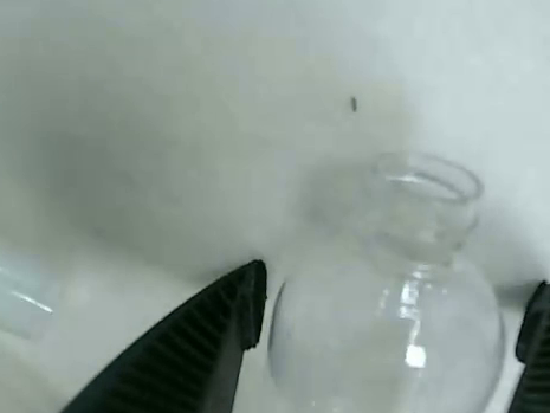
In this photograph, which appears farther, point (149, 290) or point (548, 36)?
point (149, 290)

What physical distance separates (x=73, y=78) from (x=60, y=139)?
0.045ft

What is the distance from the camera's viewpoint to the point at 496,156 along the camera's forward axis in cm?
10.9

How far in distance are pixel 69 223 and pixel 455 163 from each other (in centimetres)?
8.8

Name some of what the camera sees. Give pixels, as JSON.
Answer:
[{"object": "open bottle", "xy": [390, 346]}]

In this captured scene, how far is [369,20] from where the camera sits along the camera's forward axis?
10.2 cm

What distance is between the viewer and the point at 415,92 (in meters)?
0.106

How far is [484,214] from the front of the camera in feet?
0.375

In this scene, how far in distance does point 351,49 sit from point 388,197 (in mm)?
32

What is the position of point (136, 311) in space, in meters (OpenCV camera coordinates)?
(-0.034, 0.026, 0.135)

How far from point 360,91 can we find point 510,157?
34mm

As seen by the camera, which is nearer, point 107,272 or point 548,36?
point 548,36

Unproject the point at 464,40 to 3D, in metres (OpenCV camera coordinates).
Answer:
(0.036, -0.031, 0.100)

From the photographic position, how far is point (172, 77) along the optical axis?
111mm

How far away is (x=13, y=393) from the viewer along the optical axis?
0.488 ft

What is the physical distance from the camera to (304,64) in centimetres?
10.7

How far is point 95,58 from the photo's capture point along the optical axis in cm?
11.2
